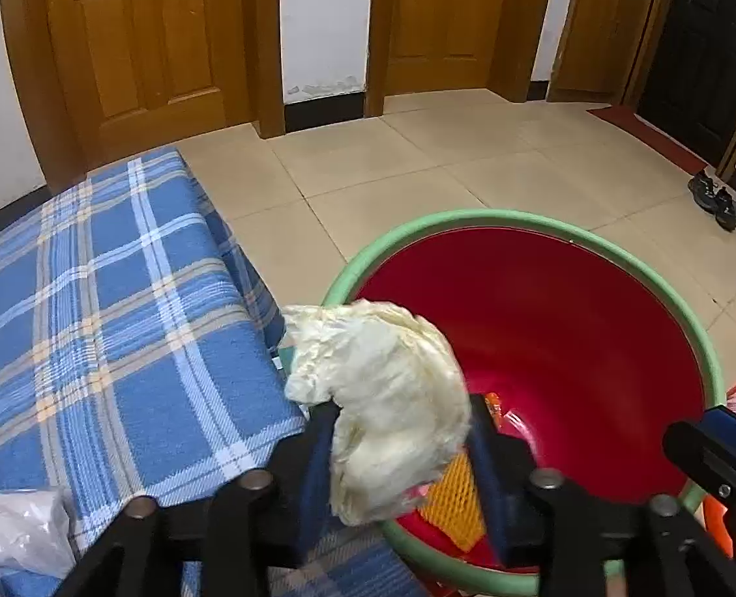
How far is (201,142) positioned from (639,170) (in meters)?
1.976

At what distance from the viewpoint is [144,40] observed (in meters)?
1.122

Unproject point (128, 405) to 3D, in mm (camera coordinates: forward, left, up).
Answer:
(151, 108, -47)

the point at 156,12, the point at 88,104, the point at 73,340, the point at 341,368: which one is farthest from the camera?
the point at 88,104

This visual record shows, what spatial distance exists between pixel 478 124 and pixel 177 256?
1.731 meters

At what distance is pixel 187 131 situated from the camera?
1.486m

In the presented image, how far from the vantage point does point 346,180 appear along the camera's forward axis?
4.223ft

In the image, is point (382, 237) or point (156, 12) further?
point (156, 12)

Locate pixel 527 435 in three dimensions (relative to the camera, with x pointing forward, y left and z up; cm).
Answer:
(39.7, -17.3, -15.2)

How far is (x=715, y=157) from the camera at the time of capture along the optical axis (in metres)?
1.672

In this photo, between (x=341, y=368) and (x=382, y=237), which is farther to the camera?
(x=382, y=237)

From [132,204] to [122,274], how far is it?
7.3 centimetres

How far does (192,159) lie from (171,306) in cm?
144.0

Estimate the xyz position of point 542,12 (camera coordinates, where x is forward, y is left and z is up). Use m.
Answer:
(1.487, -0.827, 1.445)

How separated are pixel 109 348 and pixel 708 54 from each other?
2.934 m

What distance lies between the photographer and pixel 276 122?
1.448 metres

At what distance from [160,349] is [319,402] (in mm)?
103

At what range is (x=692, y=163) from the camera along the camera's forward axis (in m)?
1.674

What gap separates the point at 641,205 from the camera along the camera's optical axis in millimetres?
1297

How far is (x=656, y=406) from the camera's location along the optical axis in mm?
221

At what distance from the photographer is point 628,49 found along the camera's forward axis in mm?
1835

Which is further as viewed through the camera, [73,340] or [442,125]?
[442,125]

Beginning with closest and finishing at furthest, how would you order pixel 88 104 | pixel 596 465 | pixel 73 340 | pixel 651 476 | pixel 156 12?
pixel 73 340 → pixel 651 476 → pixel 596 465 → pixel 156 12 → pixel 88 104
